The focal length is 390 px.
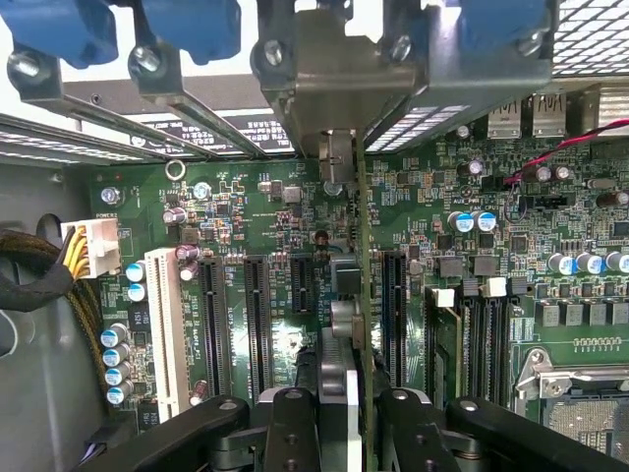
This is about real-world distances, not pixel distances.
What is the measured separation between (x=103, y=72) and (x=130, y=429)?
162 millimetres

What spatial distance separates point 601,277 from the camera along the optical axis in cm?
17.5

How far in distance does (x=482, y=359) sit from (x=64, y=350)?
184 mm

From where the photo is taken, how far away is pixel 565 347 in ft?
0.584

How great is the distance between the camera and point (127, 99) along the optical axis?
0.561 ft

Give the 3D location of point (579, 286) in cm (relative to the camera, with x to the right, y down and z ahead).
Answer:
(12.1, 2.1, 17.5)

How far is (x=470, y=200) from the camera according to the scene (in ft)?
0.563

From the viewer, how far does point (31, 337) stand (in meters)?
0.137

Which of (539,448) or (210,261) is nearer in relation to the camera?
(539,448)

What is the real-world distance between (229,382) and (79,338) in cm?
7.0

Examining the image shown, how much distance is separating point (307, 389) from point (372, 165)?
0.100 meters

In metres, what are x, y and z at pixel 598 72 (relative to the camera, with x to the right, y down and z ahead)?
(0.095, -0.056, 0.128)

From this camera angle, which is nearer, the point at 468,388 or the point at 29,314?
the point at 29,314

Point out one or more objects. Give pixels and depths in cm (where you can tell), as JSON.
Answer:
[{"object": "gpu", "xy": [346, 294]}, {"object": "green motherboard", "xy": [247, 197], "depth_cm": 17.2}]

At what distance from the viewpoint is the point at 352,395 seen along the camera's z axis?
0.107 metres

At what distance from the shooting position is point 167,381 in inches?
6.70

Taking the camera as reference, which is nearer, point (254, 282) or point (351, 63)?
point (351, 63)

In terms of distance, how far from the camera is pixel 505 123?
0.502 feet
